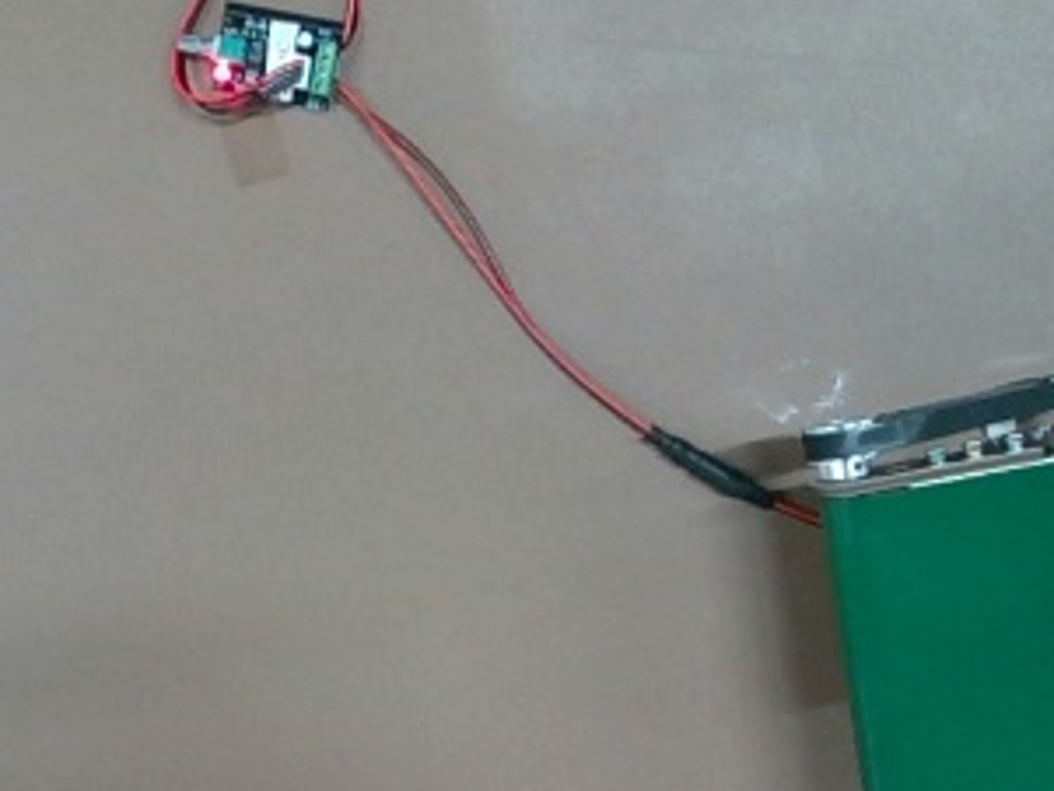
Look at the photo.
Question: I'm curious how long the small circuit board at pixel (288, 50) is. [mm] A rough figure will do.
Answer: Around 50 millimeters

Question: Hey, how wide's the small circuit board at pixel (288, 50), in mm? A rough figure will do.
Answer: Around 33 millimeters

